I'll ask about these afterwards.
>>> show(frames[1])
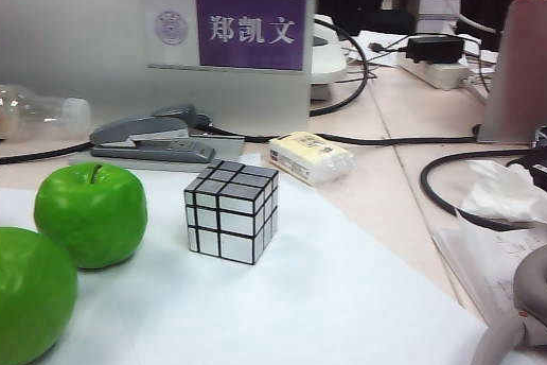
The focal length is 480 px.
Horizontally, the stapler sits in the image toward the left.
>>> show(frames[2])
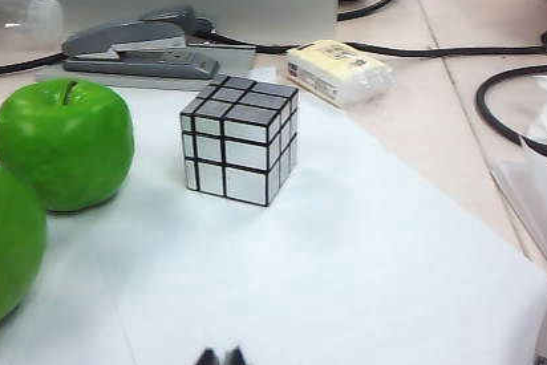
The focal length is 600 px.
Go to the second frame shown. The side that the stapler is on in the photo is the left.
